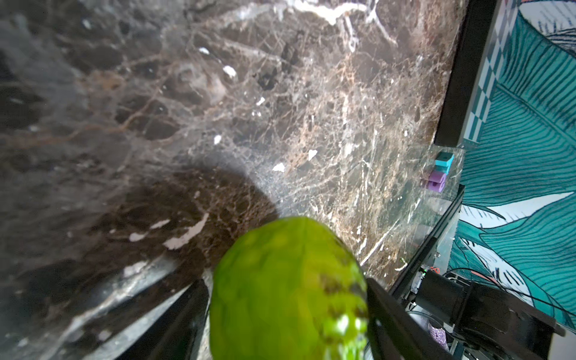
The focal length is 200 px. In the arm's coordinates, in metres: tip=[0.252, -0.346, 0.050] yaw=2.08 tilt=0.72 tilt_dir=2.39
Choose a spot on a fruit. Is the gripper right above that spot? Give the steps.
Fruit: pixel (289, 309)
Spot straight below the gripper: (283, 289)
Error right in the picture ≈ -0.016 m (as if seen from straight overhead; perspective puts the point's pixel right of the landing spot)
Error up in the picture ≈ 0.019 m (as if seen from straight overhead; perspective puts the point's pixel below the landing spot)
Picture right, in the arm's axes = (cos(yaw), sin(yaw)) = (cos(2.08), sin(2.08)) = (-0.487, 0.873)
Picture up, in the arm's axes = (-sin(yaw), cos(yaw)) = (-0.873, -0.487)
Move = error right × picture right + error up × picture up = -0.016 × (-0.487, 0.873) + 0.019 × (-0.873, -0.487) = (-0.009, -0.023) m
New position = tip + move = (0.252, -0.346) + (-0.009, -0.023) = (0.243, -0.369) m
Distance to move = √((-0.009)² + (-0.023)²) = 0.025 m
Lined up (within 0.02 m)? 0.025 ≥ 0.02, so no
